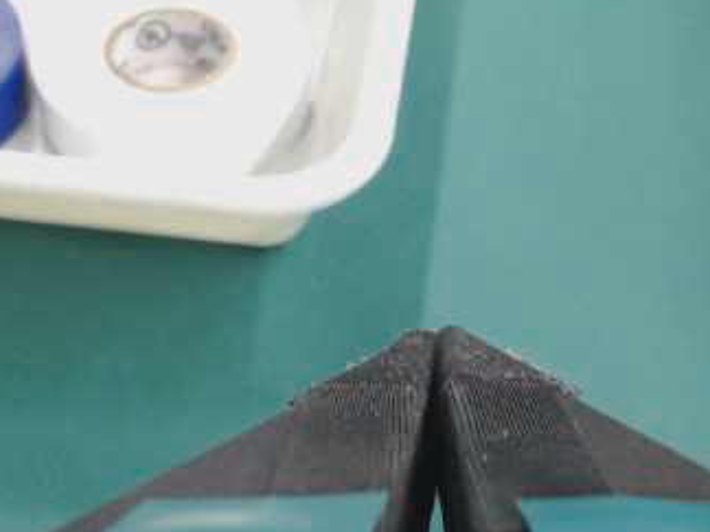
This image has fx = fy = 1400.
Query: How far from the camera would you say the point at (x=257, y=246) is?
(A) 27 inches (B) 58 inches (C) 13 inches (D) 6 inches
Result: C
Query: Compute the depth of the point at (x=79, y=99) in camera coordinates.
(A) 13 inches (B) 22 inches
Result: A
Query: Please report the distance between the lens and the point at (x=559, y=506).
(A) 4 inches (B) 7 inches (C) 12 inches
Result: A
Query: Please tell me the depth of the point at (x=95, y=237) as seen from the camera.
(A) 27 inches (B) 59 inches (C) 13 inches
Result: C
Query: is the point at (x=535, y=465) closer than 2 inches to the camera
(A) Yes (B) No
Result: B
